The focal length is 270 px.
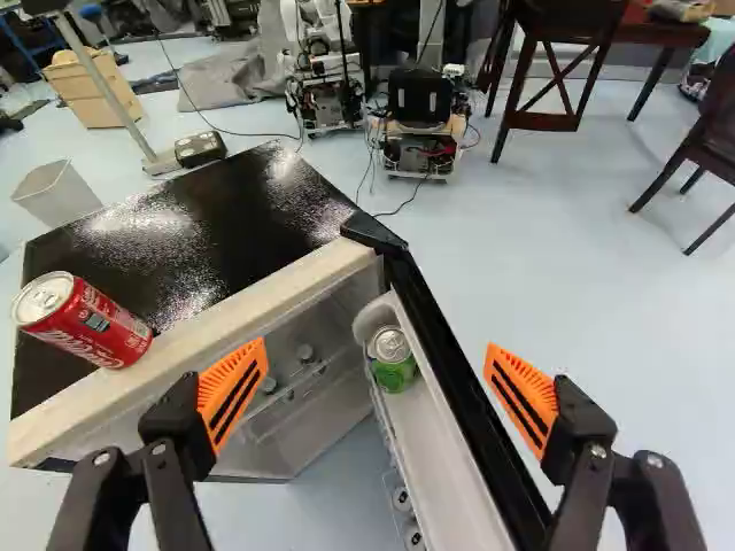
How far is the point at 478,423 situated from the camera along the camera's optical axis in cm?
24.5

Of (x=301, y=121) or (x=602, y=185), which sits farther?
(x=301, y=121)

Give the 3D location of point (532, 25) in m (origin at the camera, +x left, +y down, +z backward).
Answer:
(-0.761, -1.301, -1.329)

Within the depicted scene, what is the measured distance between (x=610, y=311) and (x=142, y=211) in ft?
5.17

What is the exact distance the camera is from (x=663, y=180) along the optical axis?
1349mm

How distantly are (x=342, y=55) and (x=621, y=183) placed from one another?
77.59 inches

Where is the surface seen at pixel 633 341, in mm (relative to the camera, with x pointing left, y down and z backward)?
(-1016, 218, -1085)

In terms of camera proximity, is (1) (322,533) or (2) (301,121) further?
(2) (301,121)

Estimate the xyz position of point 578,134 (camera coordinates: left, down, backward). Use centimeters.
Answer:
(-147.6, -113.0, -201.4)

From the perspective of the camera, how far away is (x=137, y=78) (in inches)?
136.52

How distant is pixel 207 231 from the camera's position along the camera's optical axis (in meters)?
0.41

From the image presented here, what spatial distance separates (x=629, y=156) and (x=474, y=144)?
1.02 metres

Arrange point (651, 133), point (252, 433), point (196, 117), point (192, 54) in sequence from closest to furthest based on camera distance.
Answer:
point (252, 433)
point (651, 133)
point (196, 117)
point (192, 54)

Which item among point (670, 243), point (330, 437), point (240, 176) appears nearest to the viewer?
point (240, 176)

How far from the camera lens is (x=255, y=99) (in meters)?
2.72

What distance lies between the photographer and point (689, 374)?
99.4cm

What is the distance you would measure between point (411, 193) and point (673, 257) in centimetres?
138.0

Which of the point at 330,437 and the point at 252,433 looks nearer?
the point at 252,433

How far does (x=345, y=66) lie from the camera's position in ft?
6.15

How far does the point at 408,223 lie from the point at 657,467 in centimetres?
154.6

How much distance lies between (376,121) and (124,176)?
201.9cm

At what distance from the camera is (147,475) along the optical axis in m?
0.09

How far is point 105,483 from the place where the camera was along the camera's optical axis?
3.51 inches
